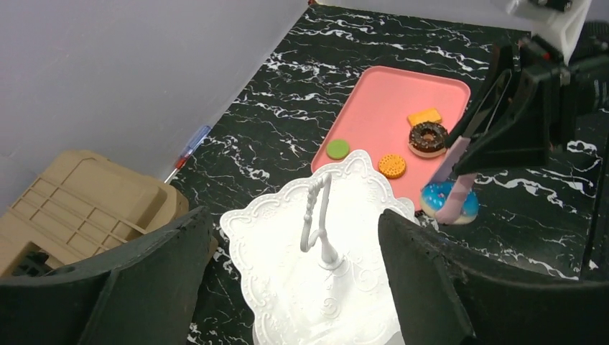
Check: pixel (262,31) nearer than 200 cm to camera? yep
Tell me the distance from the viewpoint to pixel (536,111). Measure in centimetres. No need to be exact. ~26 cm
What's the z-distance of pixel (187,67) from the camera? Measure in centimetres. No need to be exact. ~64 cm
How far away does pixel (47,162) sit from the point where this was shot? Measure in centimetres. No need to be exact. ~49 cm
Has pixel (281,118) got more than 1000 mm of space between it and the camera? nope
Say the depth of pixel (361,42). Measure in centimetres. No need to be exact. ~75 cm
